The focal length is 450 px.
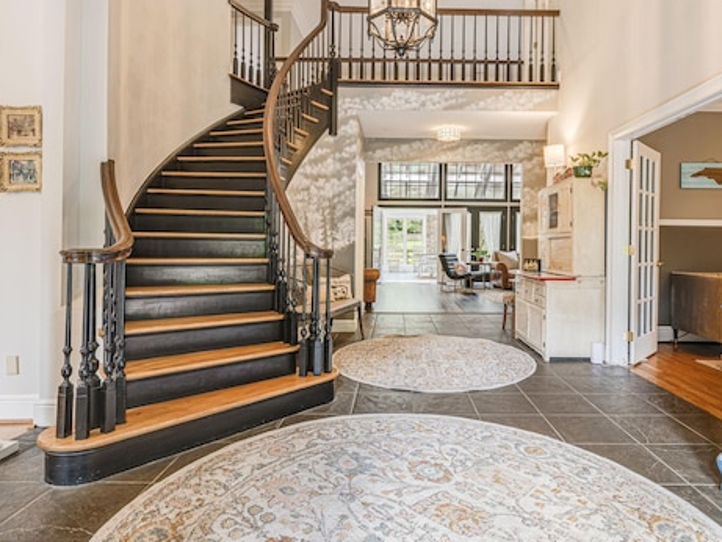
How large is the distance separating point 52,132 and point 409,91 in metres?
3.93

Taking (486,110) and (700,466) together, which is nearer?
(700,466)

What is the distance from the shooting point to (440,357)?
4.34m

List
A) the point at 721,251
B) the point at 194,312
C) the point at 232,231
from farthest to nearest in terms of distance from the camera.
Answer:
the point at 721,251
the point at 232,231
the point at 194,312

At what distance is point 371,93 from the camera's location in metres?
5.69

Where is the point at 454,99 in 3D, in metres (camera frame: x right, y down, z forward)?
(1.20, -2.17, 5.48)

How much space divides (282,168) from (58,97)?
203cm

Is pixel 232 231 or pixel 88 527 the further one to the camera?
pixel 232 231

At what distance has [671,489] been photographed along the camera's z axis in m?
1.93

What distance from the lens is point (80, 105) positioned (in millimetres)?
3160

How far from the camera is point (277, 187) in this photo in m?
3.34

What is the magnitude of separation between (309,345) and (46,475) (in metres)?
1.47

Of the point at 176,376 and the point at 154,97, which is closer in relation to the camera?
the point at 176,376

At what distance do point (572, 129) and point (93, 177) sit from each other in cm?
459

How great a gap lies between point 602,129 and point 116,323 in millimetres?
4212

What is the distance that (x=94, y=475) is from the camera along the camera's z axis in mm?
2246

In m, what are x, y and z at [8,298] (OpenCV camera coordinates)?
(-2.13, 0.16, 2.98)

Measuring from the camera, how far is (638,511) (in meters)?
1.77

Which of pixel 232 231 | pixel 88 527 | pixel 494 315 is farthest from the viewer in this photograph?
pixel 494 315

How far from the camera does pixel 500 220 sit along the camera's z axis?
1368 centimetres

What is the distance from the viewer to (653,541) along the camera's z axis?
5.24 ft

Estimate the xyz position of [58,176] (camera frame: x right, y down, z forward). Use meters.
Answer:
(-1.83, -0.59, 2.92)

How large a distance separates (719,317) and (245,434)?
448cm
